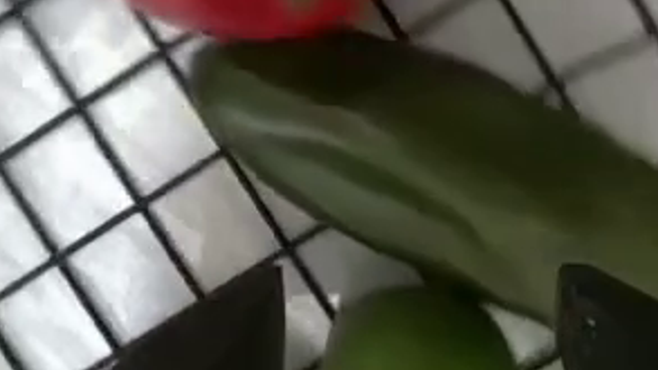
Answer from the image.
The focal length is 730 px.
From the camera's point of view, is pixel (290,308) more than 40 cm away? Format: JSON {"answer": false}
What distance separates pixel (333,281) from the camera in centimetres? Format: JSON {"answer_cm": 18.1}
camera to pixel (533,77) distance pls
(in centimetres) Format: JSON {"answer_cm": 17.4}
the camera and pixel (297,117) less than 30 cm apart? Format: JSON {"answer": true}
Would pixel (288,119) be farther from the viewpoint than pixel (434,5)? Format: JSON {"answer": false}
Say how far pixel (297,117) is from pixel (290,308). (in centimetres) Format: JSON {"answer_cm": 5.6}
